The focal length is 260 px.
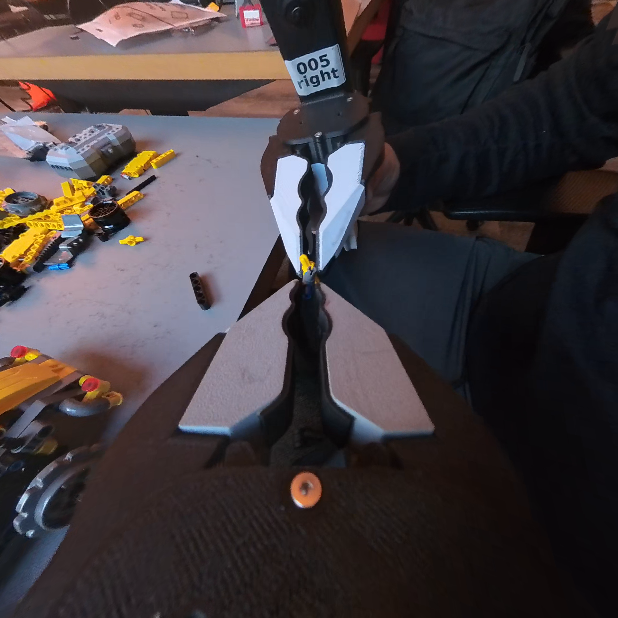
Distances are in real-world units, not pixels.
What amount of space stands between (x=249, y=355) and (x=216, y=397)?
18mm

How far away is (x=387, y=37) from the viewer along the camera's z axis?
77.3 centimetres

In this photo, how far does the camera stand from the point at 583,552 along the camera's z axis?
5.67 inches

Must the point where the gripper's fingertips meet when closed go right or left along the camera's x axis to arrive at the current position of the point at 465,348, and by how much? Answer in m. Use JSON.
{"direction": "right", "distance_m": 0.159}

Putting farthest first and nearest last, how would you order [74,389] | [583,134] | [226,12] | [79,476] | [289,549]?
[226,12], [583,134], [74,389], [79,476], [289,549]

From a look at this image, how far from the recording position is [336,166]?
17.7 cm

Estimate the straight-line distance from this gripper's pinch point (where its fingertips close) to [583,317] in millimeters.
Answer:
173

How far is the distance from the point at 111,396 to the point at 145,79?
1.730 feet

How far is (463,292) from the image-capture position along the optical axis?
0.299 meters

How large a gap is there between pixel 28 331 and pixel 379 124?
321 mm

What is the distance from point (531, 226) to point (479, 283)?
48.17 inches

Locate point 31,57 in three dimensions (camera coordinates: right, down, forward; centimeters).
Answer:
(-47.7, -43.2, 44.6)

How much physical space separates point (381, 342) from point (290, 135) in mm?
185

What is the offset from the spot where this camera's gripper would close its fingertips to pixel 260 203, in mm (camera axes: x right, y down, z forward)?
(-54, -104, 140)

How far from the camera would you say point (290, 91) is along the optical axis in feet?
1.735

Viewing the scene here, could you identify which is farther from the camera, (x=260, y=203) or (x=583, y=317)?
(x=260, y=203)

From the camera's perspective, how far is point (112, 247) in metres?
0.267

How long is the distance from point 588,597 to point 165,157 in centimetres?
55.9

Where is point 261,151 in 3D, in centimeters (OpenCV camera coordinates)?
(-6.6, -22.0, 36.2)

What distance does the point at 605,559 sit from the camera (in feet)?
0.441

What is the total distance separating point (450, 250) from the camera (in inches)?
13.39

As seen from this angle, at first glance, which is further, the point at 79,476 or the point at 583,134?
the point at 583,134

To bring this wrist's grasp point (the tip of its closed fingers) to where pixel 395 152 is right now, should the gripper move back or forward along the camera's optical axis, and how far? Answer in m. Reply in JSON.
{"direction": "forward", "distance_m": 0.104}

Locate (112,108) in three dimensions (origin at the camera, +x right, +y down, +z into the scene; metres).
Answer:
(-0.401, -0.411, 0.530)

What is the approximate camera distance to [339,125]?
0.617 feet

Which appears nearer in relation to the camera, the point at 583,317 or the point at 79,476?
the point at 79,476

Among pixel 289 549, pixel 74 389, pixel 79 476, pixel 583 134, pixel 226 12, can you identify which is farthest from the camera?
pixel 226 12
